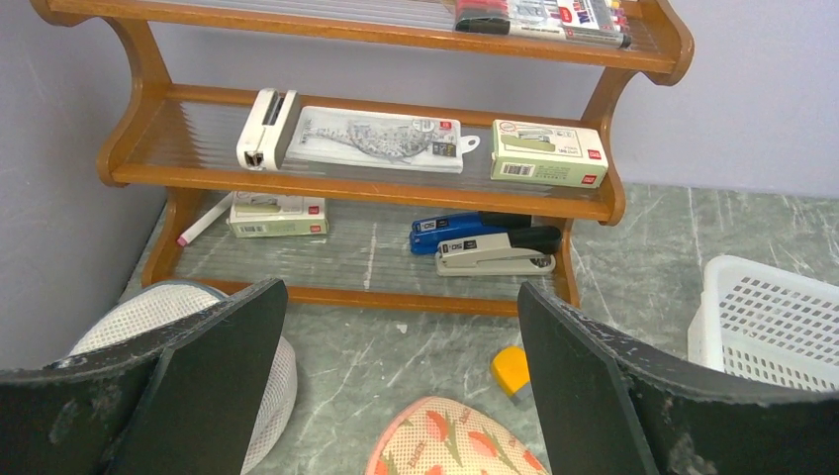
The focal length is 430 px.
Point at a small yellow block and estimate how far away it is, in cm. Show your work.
Position in the image: (508, 366)
Endpoints: (501, 351), (527, 396)
Size in pixels = √((527 - 501)² + (396 - 351)²) = 52 px
Real size ≈ 5.2 cm
Depth = focal length × real size / size in pixels = 430 × 5.2 / 52 = 43.0 cm
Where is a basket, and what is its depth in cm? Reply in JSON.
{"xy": [764, 326], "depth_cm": 49.7}
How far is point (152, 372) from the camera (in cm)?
7.5
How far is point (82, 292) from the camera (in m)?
0.451
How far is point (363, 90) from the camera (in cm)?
57.4
